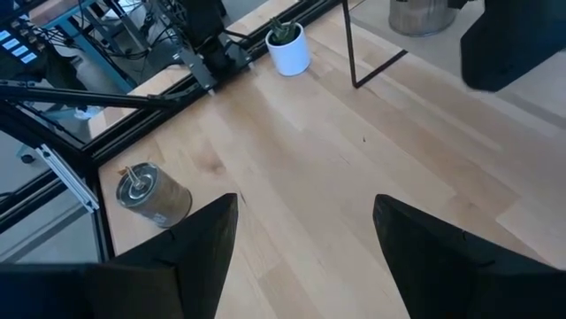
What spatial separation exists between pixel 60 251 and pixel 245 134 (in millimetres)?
403

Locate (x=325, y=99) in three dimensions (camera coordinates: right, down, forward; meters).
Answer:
(0.081, -0.106, 0.528)

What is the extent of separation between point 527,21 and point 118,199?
0.48 meters

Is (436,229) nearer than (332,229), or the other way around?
(436,229)

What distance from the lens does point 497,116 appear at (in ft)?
1.35

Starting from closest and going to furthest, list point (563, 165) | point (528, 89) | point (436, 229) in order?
point (436, 229)
point (528, 89)
point (563, 165)

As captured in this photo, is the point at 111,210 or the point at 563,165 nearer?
the point at 563,165

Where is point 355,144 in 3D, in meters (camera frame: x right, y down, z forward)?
(0.118, -0.020, 0.457)

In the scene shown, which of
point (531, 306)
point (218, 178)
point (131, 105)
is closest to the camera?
point (531, 306)

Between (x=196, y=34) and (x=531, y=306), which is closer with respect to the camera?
(x=531, y=306)

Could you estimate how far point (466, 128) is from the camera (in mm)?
416

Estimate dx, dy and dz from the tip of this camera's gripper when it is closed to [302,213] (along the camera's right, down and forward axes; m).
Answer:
(0.020, 0.064, 0.311)

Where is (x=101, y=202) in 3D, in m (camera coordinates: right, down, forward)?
(-0.356, 0.089, 0.560)

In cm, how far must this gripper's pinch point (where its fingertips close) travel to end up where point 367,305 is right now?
28.8

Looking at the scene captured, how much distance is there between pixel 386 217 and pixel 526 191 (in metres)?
0.37

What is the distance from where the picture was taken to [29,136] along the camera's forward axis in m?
0.51

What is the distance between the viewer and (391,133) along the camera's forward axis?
449 mm

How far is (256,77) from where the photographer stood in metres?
0.62

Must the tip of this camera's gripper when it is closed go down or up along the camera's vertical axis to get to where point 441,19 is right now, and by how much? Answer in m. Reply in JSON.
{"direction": "up", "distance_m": 0.178}

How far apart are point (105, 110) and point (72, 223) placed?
30.2cm

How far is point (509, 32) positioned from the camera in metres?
0.15

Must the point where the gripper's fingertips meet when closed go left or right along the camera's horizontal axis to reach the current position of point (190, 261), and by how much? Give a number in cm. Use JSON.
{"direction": "left", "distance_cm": 3.1}

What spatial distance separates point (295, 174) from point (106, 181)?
1.328 feet

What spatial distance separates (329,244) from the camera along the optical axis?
385 millimetres

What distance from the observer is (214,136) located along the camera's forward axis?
563mm

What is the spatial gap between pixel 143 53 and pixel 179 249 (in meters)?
2.47

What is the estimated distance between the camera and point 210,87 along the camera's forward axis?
0.62 meters
